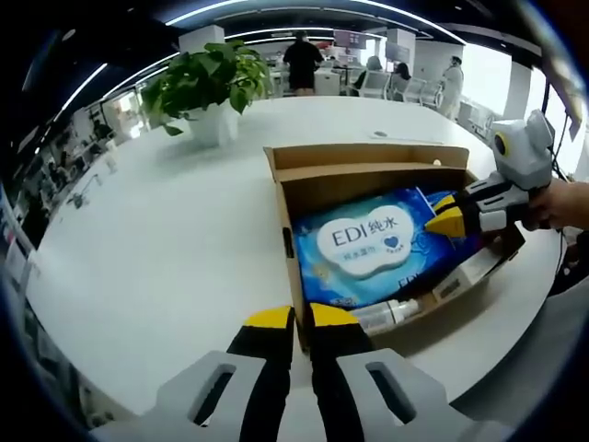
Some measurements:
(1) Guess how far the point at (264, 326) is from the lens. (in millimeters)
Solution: Maybe 79 millimeters.
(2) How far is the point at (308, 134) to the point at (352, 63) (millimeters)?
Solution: That's roughly 3261 millimeters.
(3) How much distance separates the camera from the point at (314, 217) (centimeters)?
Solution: 22.3 centimeters or so.
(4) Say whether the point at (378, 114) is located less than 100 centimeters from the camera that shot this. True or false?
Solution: True
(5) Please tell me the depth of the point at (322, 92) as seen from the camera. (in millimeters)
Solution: Depth: 2558 millimeters.
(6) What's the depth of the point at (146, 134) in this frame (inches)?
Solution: Roughly 30.3 inches from the viewpoint.
